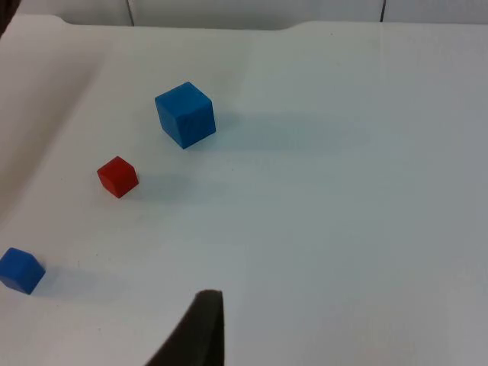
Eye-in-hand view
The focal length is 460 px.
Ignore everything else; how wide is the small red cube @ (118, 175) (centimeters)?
3.8

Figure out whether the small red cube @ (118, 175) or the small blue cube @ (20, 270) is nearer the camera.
small blue cube

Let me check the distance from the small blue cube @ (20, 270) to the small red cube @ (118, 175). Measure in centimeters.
13.3

